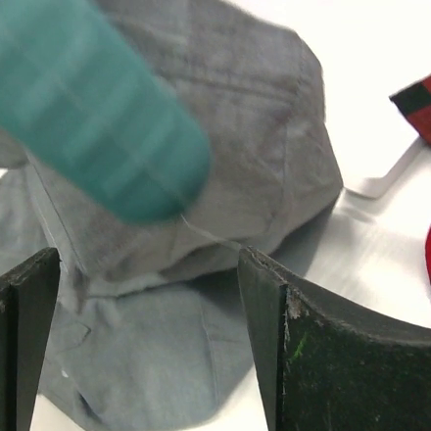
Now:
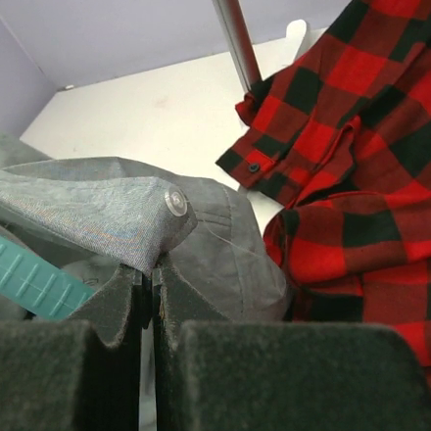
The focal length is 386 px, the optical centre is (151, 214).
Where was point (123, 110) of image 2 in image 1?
[271, 4]
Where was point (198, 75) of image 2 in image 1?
out of view
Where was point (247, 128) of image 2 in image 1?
out of view
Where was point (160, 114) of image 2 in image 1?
[319, 17]
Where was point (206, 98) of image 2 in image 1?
[392, 5]
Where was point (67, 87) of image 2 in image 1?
out of view
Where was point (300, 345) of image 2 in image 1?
on the gripper
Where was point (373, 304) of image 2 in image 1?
out of view
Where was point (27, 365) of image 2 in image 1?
on the gripper
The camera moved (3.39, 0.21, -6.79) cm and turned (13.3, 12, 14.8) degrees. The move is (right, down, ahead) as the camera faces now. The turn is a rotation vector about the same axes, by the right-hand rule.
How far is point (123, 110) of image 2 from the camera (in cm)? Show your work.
Match in image 1: (271, 4)
Lens distortion: small
With the camera's turn undone = (271, 4) rotated by (-13.3, -12, -14.8) degrees = (141, 102)
Parallax in x = 141 - 123 = 18 px
Pixels from centre = 141 - 151 = -10 px
Depth = (focal length * move right - pixels from centre * move ahead) / parallax = (386 * 3.39 - (-10) * (-6.79)) / 18 = (1308.54 - 67.9) / 18 = 1240.64 / 18 = 68.9 cm
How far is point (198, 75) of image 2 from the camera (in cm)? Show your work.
Match in image 1: out of view, so can't triangulate
Depth by eye ~ 64.5 cm
